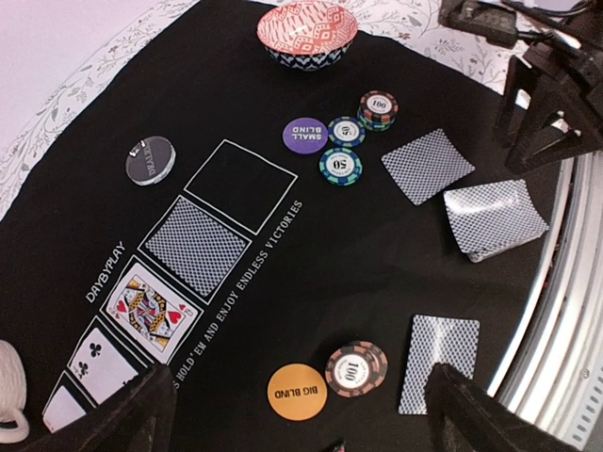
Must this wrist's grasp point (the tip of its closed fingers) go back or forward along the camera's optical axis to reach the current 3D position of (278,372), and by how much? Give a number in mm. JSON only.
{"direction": "forward", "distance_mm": 150}

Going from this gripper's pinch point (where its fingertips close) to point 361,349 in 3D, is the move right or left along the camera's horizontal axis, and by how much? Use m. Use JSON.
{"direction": "right", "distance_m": 0.047}

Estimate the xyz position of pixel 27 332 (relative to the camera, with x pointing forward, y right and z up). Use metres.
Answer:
(0.265, -0.314, -0.129)

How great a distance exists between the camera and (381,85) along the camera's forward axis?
0.35 m

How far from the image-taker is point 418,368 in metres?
0.23

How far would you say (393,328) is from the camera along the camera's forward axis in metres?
0.25

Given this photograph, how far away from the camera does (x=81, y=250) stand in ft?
0.98

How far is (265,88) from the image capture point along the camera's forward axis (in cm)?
35.8

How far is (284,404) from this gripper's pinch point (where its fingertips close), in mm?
170

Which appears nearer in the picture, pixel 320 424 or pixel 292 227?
pixel 320 424

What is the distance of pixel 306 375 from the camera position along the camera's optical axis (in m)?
0.24

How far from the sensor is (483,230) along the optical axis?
25.8 cm

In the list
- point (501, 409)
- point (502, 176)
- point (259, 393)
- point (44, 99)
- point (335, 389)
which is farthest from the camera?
point (44, 99)

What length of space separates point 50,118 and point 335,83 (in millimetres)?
440

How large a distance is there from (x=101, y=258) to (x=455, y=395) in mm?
334

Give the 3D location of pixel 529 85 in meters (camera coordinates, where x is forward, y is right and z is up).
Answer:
(0.197, 0.187, 0.111)

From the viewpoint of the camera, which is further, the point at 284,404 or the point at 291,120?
the point at 291,120

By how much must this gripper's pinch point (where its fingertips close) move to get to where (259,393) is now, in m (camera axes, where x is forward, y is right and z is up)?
(0.146, -0.033, -0.090)

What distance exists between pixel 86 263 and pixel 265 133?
24.1 cm

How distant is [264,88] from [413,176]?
198 millimetres

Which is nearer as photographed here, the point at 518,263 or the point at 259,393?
the point at 259,393

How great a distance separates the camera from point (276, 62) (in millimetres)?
374

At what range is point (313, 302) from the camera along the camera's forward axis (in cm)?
26.6

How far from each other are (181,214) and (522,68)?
335mm

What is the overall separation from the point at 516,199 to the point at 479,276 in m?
0.09

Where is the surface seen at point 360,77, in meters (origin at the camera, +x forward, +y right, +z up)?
(0.355, 0.074, 0.174)

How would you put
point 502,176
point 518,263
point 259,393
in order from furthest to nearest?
1. point 502,176
2. point 518,263
3. point 259,393
